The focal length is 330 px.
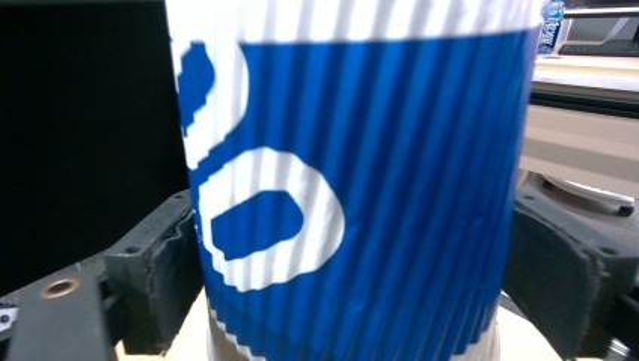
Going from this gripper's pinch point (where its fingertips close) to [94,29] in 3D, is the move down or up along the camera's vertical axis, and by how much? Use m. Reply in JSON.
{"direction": "up", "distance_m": 0.438}

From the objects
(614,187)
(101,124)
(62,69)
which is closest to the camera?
(62,69)

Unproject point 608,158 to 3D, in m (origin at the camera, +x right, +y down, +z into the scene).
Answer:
(1.017, -0.076, 1.143)

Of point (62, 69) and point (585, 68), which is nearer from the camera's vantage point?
point (62, 69)

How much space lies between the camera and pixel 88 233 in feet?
3.76

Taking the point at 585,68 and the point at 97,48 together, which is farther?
the point at 585,68

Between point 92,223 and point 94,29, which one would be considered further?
point 92,223

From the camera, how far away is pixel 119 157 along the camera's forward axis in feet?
3.68

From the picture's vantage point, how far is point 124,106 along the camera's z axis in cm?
106.7

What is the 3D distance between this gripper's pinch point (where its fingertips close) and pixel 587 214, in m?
1.97

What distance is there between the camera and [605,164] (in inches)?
45.46

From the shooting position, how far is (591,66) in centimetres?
108.7

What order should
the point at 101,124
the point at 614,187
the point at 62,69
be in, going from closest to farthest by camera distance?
the point at 62,69 → the point at 101,124 → the point at 614,187

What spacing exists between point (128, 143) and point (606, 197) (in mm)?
2101

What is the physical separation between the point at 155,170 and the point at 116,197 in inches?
6.37

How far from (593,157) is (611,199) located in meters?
0.60

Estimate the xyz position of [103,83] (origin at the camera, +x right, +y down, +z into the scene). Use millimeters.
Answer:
(-661, -297, 996)

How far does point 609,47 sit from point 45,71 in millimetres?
1934

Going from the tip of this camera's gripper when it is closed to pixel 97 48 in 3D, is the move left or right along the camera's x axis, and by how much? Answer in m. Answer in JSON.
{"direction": "left", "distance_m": 0.658}

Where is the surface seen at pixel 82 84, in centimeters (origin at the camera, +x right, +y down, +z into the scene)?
(-69.8, -28.1, 95.8)

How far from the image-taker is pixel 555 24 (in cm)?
121.2

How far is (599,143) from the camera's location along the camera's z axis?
1144mm

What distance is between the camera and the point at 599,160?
1.16 meters

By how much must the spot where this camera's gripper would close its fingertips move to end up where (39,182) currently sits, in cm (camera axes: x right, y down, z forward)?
(-84.9, 0.1, 86.6)

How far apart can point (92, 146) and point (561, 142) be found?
1.65m

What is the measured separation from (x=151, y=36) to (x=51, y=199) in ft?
1.98

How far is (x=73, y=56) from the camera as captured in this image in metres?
0.92
